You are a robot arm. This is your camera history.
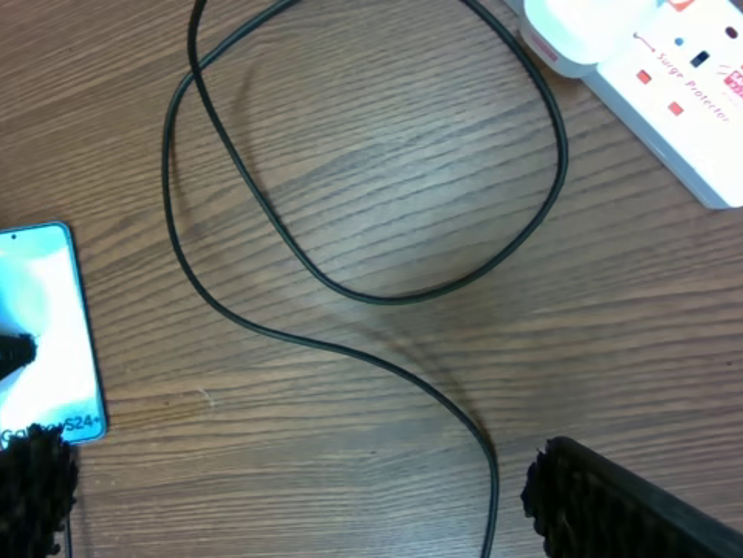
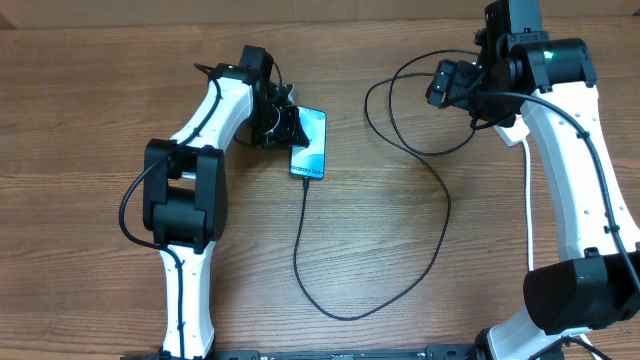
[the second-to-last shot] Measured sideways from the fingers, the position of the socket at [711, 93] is 19 centimetres right.
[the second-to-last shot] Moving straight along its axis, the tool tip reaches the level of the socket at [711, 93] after 19 centimetres.
